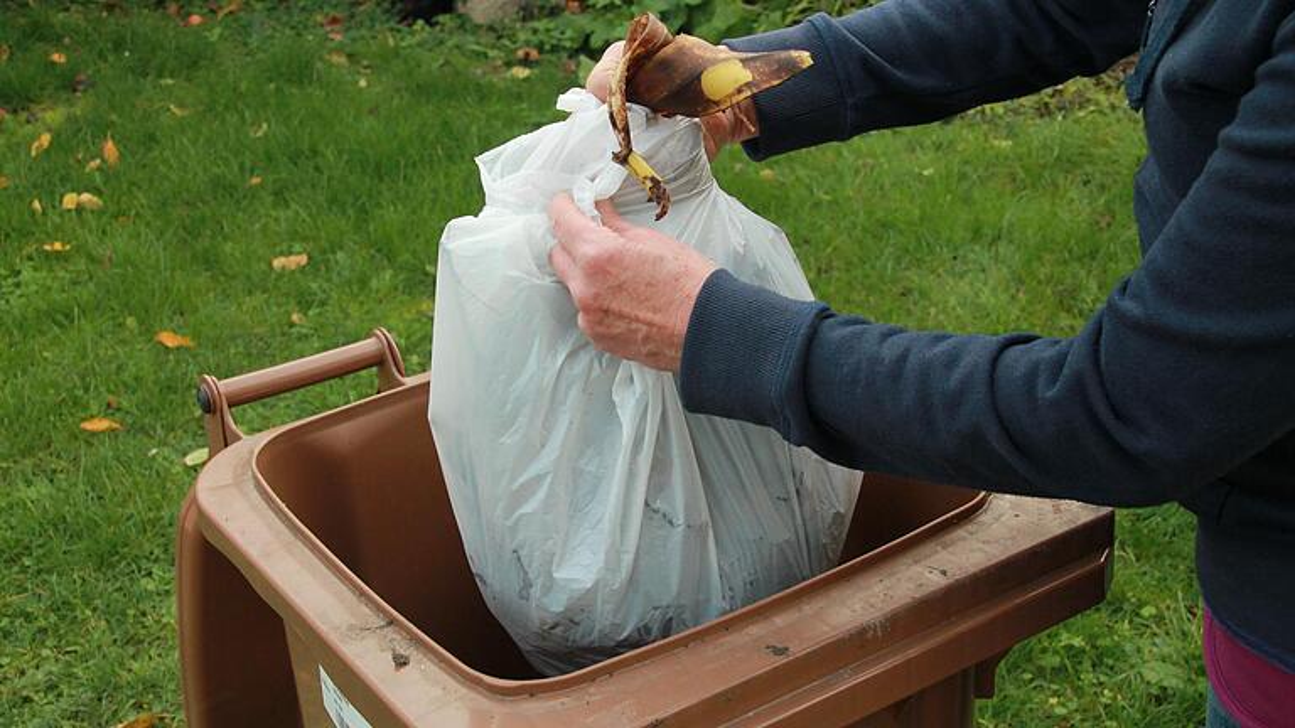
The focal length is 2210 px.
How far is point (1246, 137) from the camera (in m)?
1.317
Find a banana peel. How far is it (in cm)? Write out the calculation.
Position in the image: (683, 86)
Edge pixels: (611, 120), (806, 51)
Span in pixels = sqrt((806 - 611)^2 + (120 - 51)^2) = 207 px
Real span ≈ 15.5 cm
Depth = focal length * real span / span in pixels = 2210 * 15.5 / 207 = 165.5 cm
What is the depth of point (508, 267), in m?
1.695
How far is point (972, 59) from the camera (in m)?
1.833
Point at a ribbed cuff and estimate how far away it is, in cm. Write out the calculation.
Position in the image: (742, 351)
Edge pixels: (732, 418), (754, 285)
Span in pixels = sqrt((754 - 732)^2 + (418 - 285)^2) = 135 px
Real span ≈ 9.1 cm
Depth = focal length * real span / span in pixels = 2210 * 9.1 / 135 = 149.0 cm
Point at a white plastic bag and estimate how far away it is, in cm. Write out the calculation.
Position in the image: (606, 425)
Edge pixels: (560, 101), (656, 637)
Span in pixels = sqrt((656 - 560)^2 + (637 - 101)^2) = 545 px
Real span ≈ 42.6 cm
Depth = focal length * real span / span in pixels = 2210 * 42.6 / 545 = 172.7 cm
